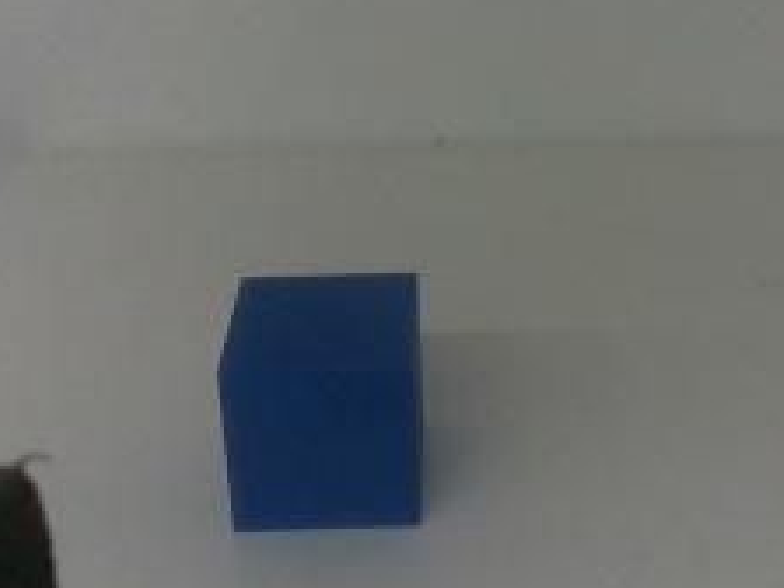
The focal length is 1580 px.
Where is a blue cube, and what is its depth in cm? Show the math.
Location: (320, 351)
Opposite edges: (316, 279), (324, 527)
Apparent span = sqrt((324 - 316)^2 + (527 - 279)^2) = 248 px
True span: about 6.8 cm
Distance = focal length * true span / apparent span = 1580 * 6.8 / 248 = 43.3 cm
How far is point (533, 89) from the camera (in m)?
0.637
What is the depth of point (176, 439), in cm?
46.9
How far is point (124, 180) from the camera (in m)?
0.628
